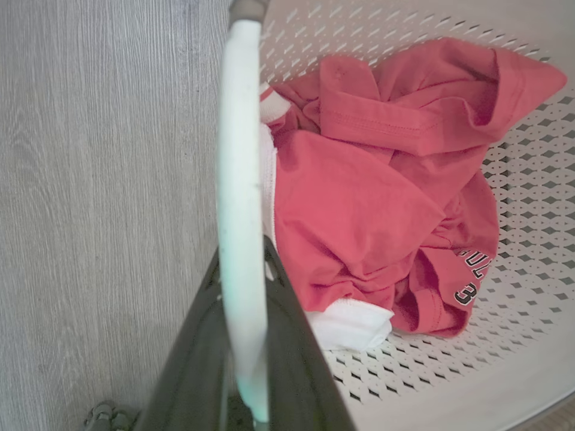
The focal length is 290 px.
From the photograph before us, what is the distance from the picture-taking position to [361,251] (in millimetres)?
188

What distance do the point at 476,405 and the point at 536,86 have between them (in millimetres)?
189

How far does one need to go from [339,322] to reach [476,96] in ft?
0.562

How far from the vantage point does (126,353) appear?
15.16 inches

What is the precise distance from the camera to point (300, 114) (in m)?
0.195

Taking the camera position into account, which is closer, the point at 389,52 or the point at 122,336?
the point at 389,52

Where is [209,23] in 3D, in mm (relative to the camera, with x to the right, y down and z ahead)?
(-114, -281, 401)

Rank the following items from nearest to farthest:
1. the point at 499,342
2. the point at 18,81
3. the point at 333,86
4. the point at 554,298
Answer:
the point at 333,86
the point at 499,342
the point at 554,298
the point at 18,81

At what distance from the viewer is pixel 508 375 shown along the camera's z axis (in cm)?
18.2

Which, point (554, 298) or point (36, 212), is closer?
point (554, 298)

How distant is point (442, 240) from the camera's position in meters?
0.248

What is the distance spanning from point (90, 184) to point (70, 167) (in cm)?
3.1

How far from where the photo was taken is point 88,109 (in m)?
0.346

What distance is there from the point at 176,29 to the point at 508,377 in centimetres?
50.1

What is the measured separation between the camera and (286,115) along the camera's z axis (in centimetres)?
19.0

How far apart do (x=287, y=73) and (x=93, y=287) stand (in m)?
0.366

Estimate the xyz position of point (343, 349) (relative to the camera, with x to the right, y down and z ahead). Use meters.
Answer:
(0.036, 0.089, 0.200)

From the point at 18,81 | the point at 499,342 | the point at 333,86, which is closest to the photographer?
the point at 333,86

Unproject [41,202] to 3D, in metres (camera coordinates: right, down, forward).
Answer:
(-0.313, -0.017, 0.332)

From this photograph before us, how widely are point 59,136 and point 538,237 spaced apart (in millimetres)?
516

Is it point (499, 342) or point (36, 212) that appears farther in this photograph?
point (36, 212)

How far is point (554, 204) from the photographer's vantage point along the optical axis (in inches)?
9.66

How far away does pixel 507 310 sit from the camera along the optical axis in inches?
9.32
